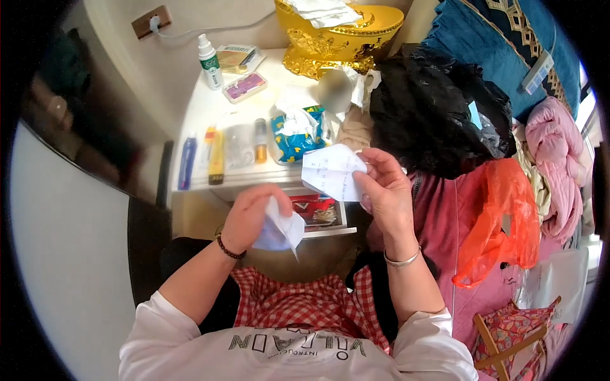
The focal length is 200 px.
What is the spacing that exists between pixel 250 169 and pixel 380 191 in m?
0.216

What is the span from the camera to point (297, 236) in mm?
289

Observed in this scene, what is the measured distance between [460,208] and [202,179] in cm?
53.9

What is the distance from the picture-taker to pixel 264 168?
330 mm

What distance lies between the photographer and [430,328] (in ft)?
0.651

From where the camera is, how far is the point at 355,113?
35.9 cm

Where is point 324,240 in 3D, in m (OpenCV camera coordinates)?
(0.079, 0.260, 1.018)

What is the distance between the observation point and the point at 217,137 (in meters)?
0.336

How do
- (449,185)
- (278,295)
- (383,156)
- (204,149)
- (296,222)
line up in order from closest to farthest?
(383,156) → (296,222) → (204,149) → (449,185) → (278,295)

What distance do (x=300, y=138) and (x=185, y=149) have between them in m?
0.222

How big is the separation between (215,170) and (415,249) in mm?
350

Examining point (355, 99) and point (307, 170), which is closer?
point (307, 170)

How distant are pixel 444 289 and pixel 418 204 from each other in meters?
0.218

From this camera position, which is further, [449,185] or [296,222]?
[449,185]

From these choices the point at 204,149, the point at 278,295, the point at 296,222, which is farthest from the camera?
the point at 278,295

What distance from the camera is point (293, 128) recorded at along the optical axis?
0.312 metres

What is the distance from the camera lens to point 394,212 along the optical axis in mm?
242

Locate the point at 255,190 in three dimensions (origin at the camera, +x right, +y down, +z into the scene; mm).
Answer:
(-73, -2, 261)

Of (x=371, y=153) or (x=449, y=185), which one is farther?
(x=449, y=185)

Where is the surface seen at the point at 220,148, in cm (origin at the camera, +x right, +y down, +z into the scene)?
(-16.4, -8.0, 33.0)

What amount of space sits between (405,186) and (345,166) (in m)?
0.091

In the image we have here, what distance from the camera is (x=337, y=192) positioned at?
0.288 metres

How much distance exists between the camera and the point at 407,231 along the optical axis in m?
0.243
